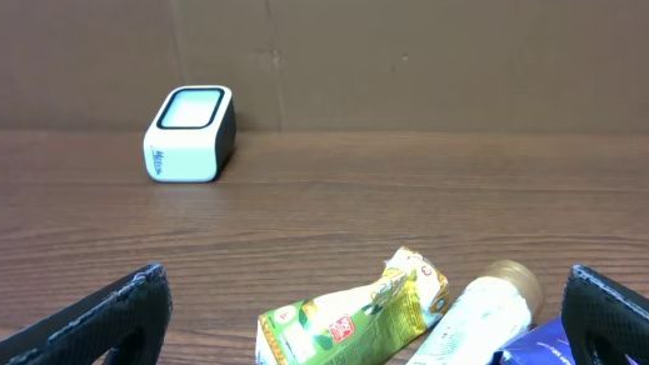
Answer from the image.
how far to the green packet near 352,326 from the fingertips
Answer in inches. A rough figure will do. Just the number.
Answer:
7
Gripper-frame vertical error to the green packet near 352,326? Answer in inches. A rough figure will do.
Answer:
down: 6
